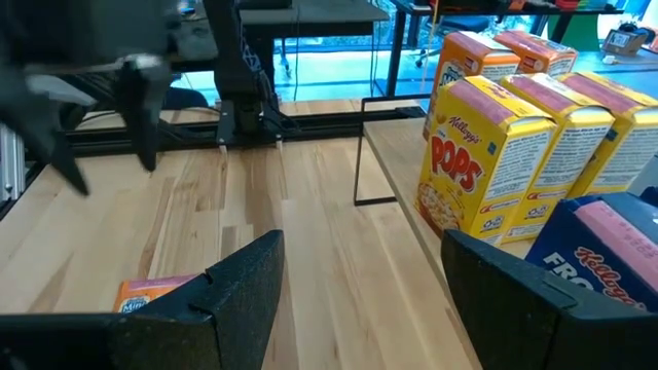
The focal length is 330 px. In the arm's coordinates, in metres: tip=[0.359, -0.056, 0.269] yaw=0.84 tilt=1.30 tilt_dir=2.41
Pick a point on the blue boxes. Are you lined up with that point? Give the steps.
Blue boxes: pixel (607, 247)
Spot straight below the gripper: below the picture
Offset right in the picture ≈ 0.096 m
Offset up in the picture ≈ 0.013 m
Picture right, in the arm's axes = (cos(yaw), sin(yaw)) = (cos(0.84), sin(0.84)) = (0.667, 0.745)
Picture up, in the arm's axes = (-sin(yaw), cos(yaw)) = (-0.745, 0.667)
Move = offset right × picture right + offset up × picture up = 0.096 × (0.667, 0.745) + 0.013 × (-0.745, 0.667) = (0.054, 0.080) m
Goal = tip + move = (0.359, -0.056) + (0.054, 0.080) = (0.413, 0.024) m
Distance to move = √(0.054² + 0.080²) = 0.097 m
Lined up (within 0.02 m)? 0.097 ≥ 0.02, so no
